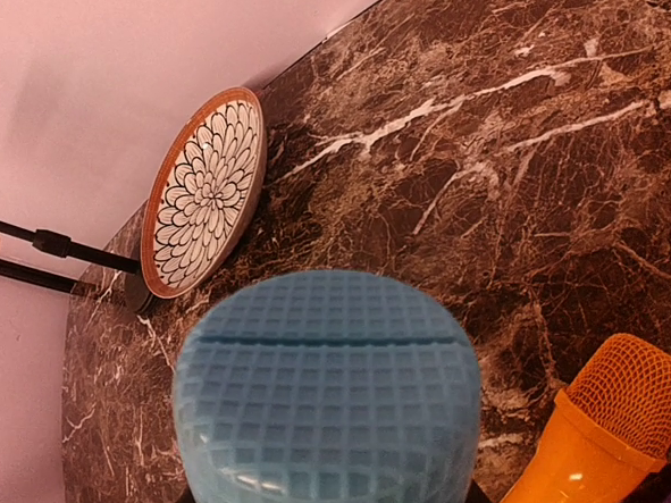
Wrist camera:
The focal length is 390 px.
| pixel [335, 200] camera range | 0.26 meters |
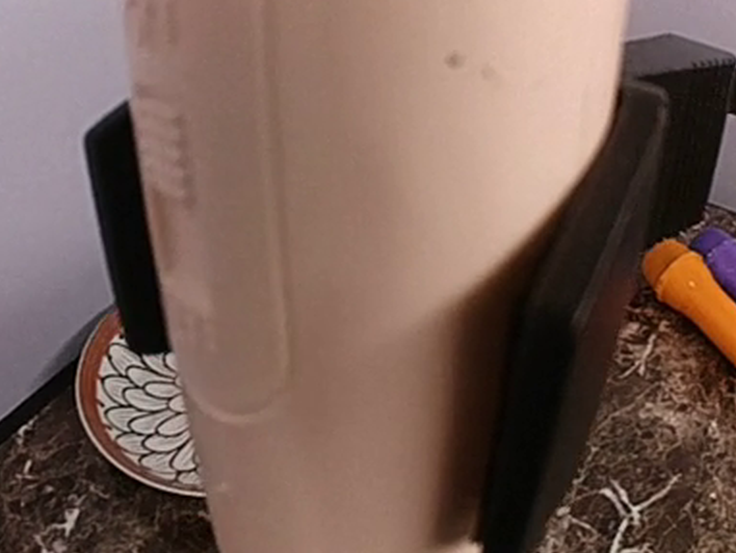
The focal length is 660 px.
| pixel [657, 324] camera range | 0.49 meters |
